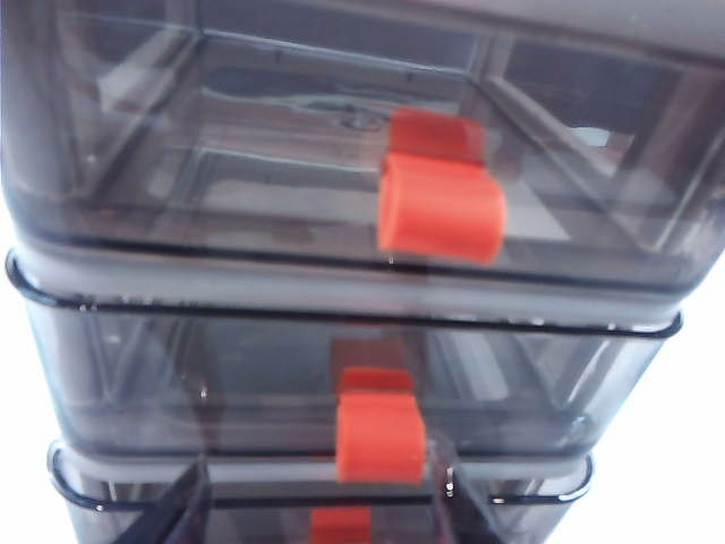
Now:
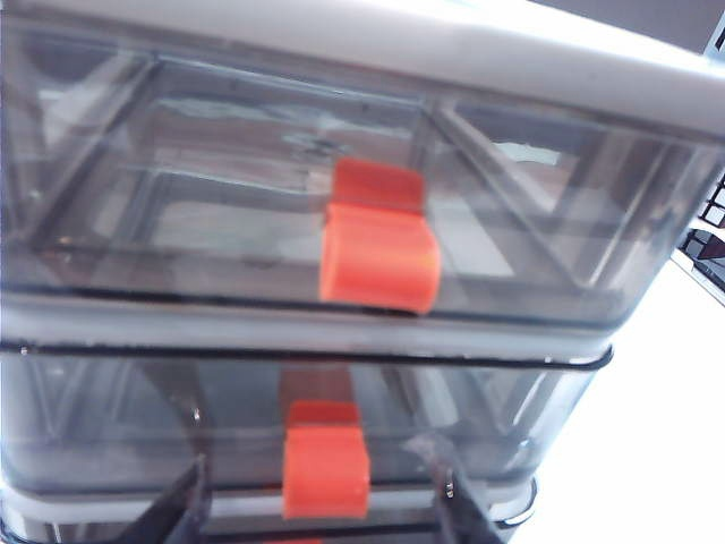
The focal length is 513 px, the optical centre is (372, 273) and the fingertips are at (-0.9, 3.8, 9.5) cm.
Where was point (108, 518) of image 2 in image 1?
[162, 479]
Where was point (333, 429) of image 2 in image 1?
[386, 395]
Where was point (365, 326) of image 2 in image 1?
[421, 287]
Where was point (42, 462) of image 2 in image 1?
[99, 425]
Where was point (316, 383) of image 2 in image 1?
[368, 351]
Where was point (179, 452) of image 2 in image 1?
[233, 415]
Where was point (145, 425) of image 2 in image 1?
[199, 390]
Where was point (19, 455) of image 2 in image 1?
[78, 416]
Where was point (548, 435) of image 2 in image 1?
[608, 410]
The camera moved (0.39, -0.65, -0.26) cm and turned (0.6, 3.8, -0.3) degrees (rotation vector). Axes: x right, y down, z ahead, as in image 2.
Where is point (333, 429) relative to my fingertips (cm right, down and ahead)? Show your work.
Match in image 1: (386, 395)
Lens distortion: small
Corrected for the turn = (386, 395) rotated by (-0.6, -3.8, 0.3) degrees = (351, 401)
Parallax in y = 401 − 429 = -28 px
Pixels from centre = 401 − 273 = 128 px
Depth = (focal length × move down − pixels from centre × move ahead) / parallax = (513 × (-0.65) − 128 × (-0.26)) / (-28) = (-333.45 − (-33.28)) / (-28) = -300.17 / (-28) = 10.7 cm
Right of the camera = (x − centre x) × depth / focal length = (333 − 372) × 10.7 / 513 = -0.8 cm
Down from the camera = (y − centre y) × depth / focal length = (429 − 273) × 10.7 / 513 = 3.3 cm
From the fingertips = (right, down, depth) − fingertips = (-0.8, 3.3, 10.7) − (-0.9, 3.8, 9.5) = (0.1, -0.5, 1.2) cm
Would the fingertips close on that exact spot? maybe
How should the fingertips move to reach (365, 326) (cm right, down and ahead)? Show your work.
Match in image 1: (421, 287)
Lens distortion: small
Corrected for the turn = (421, 287) rotated by (-0.6, -3.8, 0.3) degrees = (387, 292)
Parallax in y = 292 − 326 = -34 px
Pixels from centre = 292 − 273 = 19 px
Depth = (focal length × move down − pixels from centre × move ahead) / parallax = (513 × (-0.65) − 19 × (-0.26)) / (-34) = (-333.45 − (-4.94)) / (-34) = -328.51 / (-34) = 9.7 cm
Right of the camera = (x − centre x) × depth / focal length = (365 − 372) × 9.7 / 513 = -0.1 cm
Down from the camera = (y − centre y) × depth / focal length = (326 − 273) × 9.7 / 513 = 1.0 cm
From the fingertips = (right, down, depth) − fingertips = (-0.1, 1.0, 9.7) − (-0.9, 3.8, 9.5) = (0.8, -2.8, 0.2) cm
Would the fingertips close on that exact spot? no
